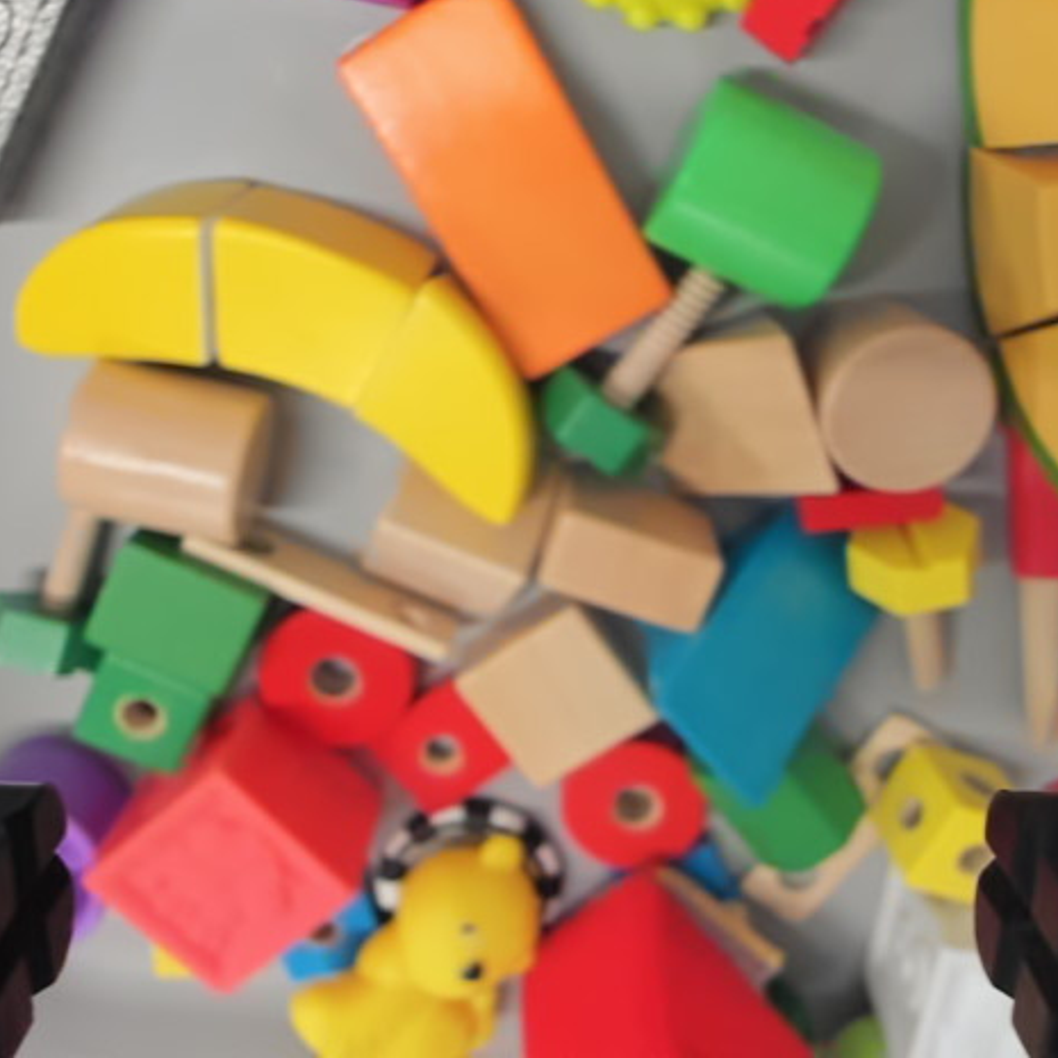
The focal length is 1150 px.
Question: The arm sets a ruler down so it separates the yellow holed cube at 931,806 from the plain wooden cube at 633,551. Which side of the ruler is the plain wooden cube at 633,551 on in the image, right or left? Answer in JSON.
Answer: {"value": "left"}

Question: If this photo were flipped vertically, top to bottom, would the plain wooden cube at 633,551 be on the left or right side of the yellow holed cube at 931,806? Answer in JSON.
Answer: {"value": "left"}

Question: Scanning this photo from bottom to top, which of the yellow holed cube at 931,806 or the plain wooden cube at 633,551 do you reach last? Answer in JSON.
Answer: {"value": "the plain wooden cube"}

